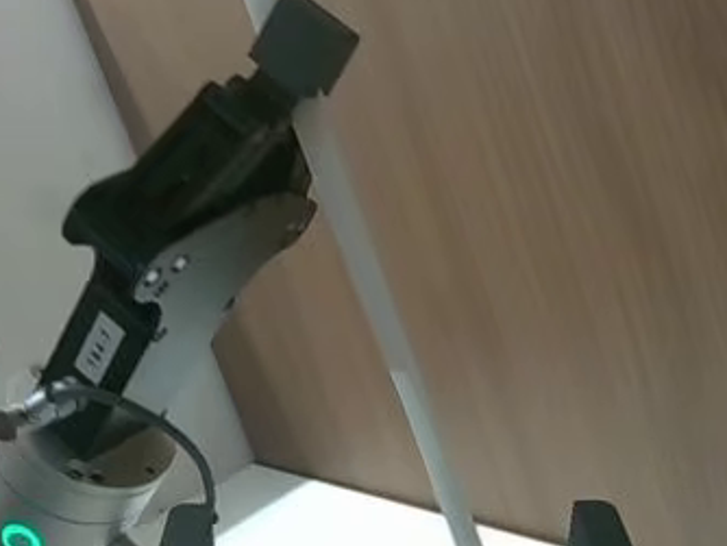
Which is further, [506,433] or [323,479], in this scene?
[323,479]

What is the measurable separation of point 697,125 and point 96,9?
0.63 meters

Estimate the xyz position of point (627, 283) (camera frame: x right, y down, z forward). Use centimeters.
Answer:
(13.3, 0.6, 43.8)

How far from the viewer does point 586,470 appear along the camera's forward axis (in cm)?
51.7

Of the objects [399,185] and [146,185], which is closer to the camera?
[146,185]

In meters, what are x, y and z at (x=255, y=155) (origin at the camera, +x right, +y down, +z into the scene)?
(-0.030, -0.032, 0.238)

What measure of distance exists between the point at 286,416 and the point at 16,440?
58.8cm

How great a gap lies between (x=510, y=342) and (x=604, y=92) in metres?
0.18

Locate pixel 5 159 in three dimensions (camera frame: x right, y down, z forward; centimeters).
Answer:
(-34.3, -10.8, 81.8)

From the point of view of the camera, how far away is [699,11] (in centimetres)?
35.8

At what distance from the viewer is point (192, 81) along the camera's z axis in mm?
732

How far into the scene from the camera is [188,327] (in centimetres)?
25.4

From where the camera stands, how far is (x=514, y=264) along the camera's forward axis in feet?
1.64

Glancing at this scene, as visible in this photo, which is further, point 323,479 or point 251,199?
point 323,479

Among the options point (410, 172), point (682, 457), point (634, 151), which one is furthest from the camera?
point (410, 172)

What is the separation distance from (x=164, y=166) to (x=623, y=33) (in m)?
0.25

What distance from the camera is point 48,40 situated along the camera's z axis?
2.772 ft

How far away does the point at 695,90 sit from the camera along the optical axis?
1.219ft

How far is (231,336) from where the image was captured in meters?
0.87

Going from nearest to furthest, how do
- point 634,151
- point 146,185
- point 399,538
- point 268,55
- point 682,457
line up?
point 146,185, point 268,55, point 634,151, point 682,457, point 399,538

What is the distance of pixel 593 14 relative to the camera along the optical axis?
1.311ft

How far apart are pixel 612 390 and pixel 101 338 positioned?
1.048 ft

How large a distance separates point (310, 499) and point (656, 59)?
20.80 inches
